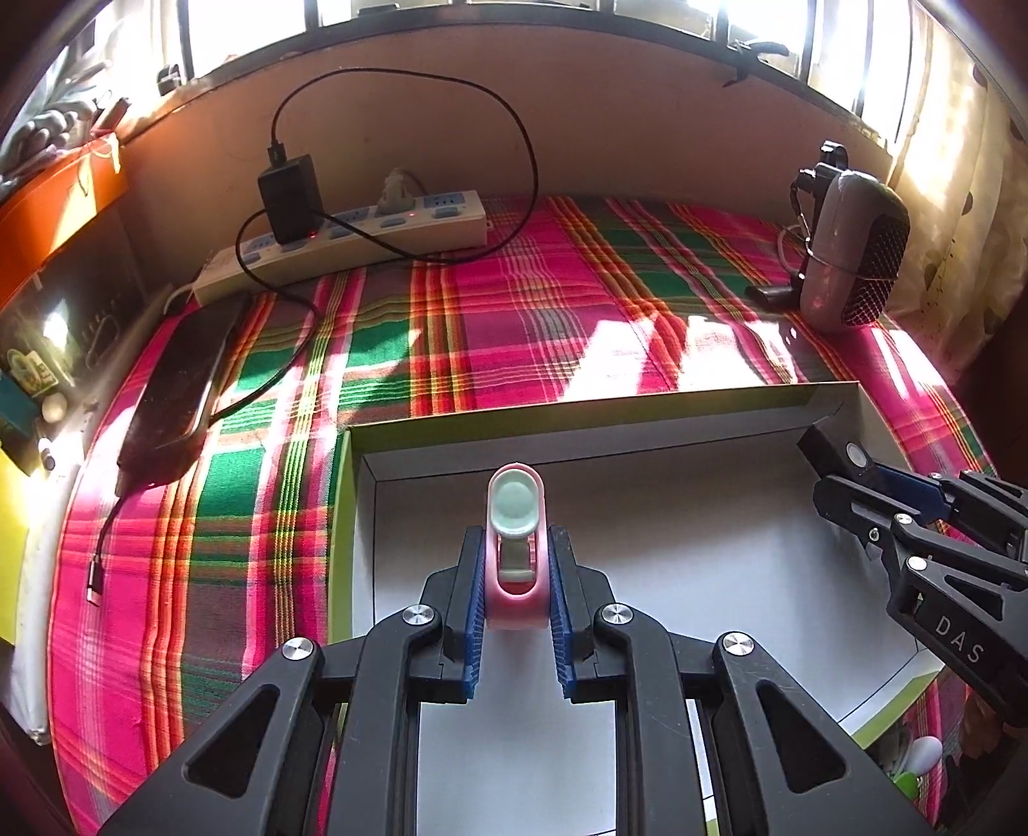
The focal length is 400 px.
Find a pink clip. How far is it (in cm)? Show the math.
Location: (515, 509)
Endpoints: (486, 546), (547, 546)
Size in the image = 547 - 486 = 61 px
True size: about 1.7 cm
Depth = focal length * true size / size in the image = 400 * 1.7 / 61 = 11.1 cm
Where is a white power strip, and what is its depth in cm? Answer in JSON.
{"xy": [441, 222], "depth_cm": 25.8}
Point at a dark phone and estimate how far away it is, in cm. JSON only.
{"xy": [180, 370], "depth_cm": 18.7}
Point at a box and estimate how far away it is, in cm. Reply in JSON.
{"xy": [683, 494], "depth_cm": 15.1}
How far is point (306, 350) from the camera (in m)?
0.208
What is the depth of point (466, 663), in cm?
6.8
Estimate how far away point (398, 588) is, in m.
0.128
